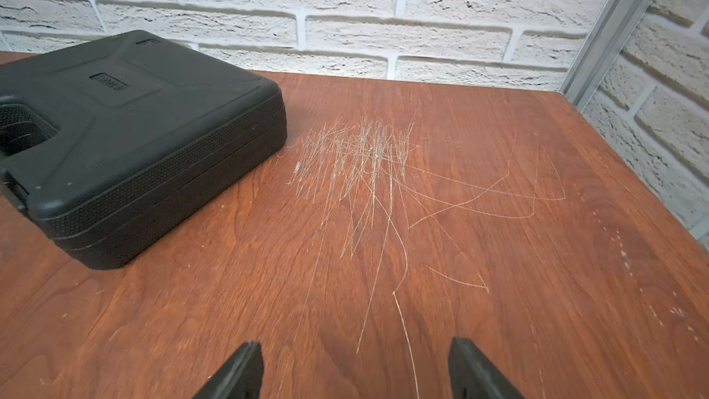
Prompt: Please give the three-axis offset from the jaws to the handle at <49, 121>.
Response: The gripper-frame move from the fingertips to the handle at <49, 121> is 0.228 meters left, 0.047 meters up and 0.140 meters forward.

